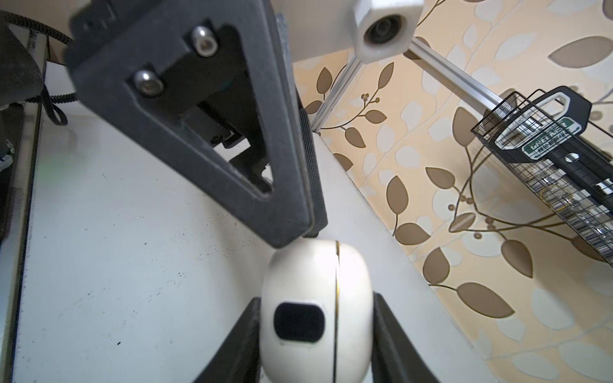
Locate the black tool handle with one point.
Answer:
[578, 109]

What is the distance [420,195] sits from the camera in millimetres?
658

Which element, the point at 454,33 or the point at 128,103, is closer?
the point at 128,103

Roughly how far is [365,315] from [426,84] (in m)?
0.730

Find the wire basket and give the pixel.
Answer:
[491, 119]

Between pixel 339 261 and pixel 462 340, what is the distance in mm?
656

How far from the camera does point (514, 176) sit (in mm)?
518

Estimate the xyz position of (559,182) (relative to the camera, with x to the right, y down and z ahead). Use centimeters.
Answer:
(41.4, -0.6, 36.3)

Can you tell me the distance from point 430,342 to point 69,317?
1.895 ft

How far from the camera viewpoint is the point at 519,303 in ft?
1.677

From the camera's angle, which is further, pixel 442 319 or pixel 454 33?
pixel 454 33

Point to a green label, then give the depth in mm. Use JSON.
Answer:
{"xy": [552, 139], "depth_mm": 369}

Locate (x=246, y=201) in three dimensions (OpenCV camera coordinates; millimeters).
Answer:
(-22, 5, 70)

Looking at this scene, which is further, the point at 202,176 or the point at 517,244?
the point at 517,244

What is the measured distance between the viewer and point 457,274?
59.4 centimetres

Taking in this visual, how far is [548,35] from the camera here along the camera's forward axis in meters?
0.482

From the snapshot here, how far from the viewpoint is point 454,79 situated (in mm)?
583

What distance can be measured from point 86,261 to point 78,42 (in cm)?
26.6

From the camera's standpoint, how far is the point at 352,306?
0.264 feet

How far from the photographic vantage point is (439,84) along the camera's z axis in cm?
62.6
